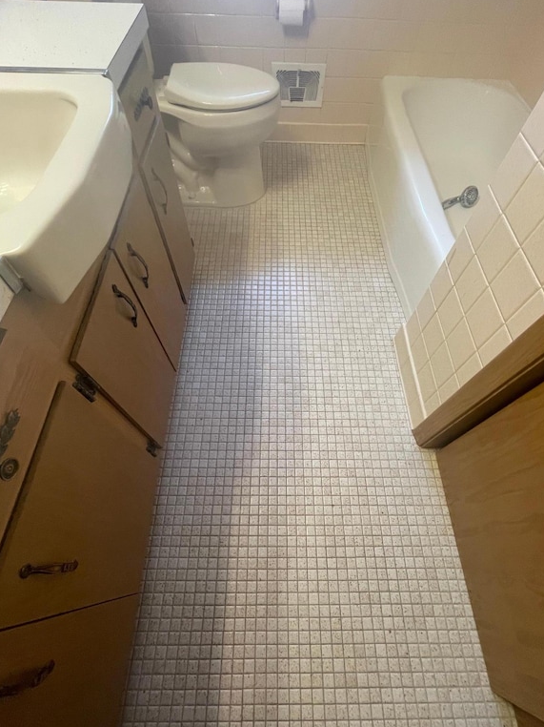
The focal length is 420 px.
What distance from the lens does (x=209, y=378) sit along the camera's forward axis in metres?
1.41

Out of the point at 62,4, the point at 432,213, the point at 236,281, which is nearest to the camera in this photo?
the point at 62,4

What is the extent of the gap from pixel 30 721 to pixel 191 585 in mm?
526

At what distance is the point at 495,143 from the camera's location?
1813 mm

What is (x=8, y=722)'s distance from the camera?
1.68 feet

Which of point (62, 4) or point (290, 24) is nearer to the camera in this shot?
point (62, 4)

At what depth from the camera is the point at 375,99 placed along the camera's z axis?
1955 mm

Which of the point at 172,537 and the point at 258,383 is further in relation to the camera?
the point at 258,383

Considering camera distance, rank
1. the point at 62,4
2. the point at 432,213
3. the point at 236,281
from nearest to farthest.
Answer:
the point at 62,4 → the point at 432,213 → the point at 236,281

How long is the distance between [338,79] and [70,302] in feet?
5.99

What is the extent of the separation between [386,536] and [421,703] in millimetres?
365

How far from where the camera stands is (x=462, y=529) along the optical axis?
108 cm

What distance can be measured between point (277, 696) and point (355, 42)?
7.59 ft

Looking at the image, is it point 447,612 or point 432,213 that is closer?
point 447,612

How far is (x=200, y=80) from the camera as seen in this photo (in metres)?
1.56

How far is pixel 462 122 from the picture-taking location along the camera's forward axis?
1.85 metres

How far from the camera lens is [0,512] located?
508 millimetres

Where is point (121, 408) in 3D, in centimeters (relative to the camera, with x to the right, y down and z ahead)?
(-32, 10, 89)

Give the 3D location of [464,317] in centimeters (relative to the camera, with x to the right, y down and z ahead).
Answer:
(46, -11, 100)

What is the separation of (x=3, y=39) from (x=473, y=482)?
1.44 m

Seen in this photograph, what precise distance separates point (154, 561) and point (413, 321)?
1023 mm

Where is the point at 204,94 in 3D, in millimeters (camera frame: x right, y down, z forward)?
(-236, -938, 1504)

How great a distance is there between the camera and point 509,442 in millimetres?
874
